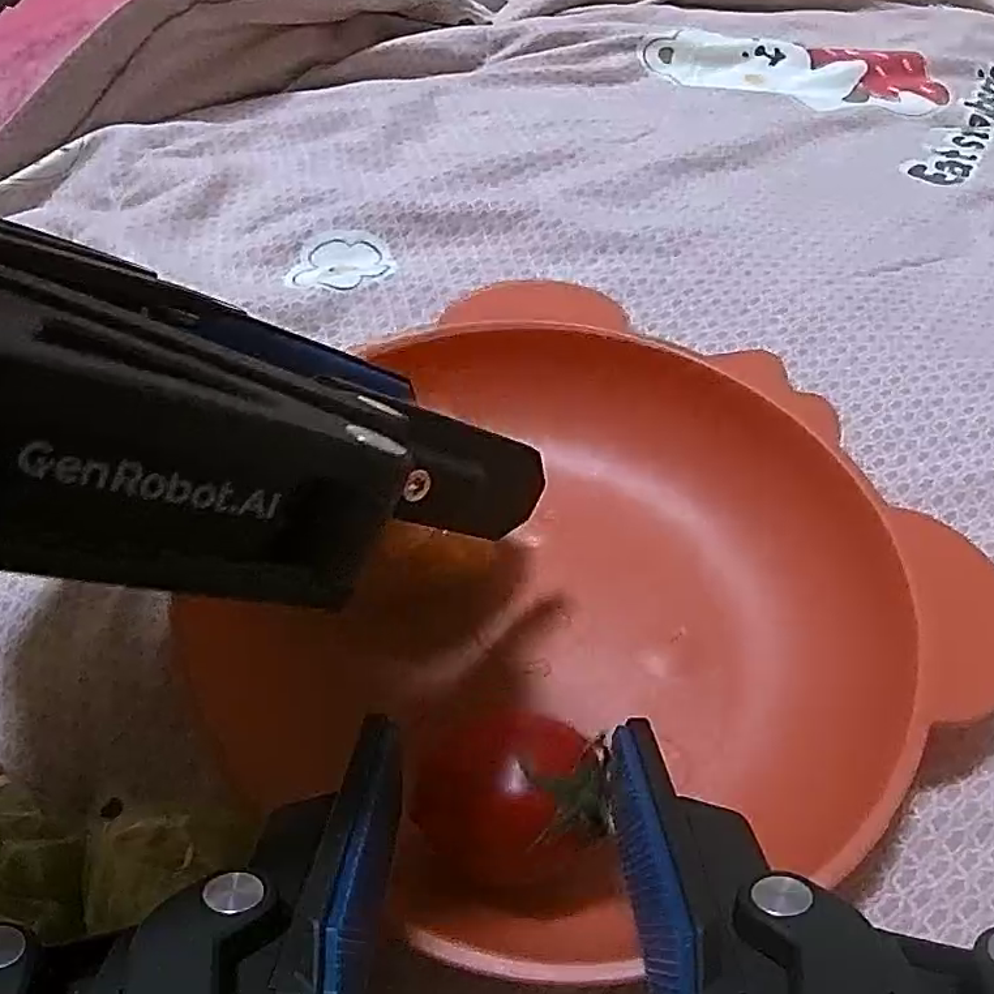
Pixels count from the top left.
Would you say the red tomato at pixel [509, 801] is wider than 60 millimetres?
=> No.
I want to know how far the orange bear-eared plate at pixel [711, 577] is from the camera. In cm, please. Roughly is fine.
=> Approximately 16 centimetres.
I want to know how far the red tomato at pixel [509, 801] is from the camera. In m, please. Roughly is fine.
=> Approximately 0.11 metres.
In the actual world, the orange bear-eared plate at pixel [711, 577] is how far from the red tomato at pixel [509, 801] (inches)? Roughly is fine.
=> Approximately 3 inches.
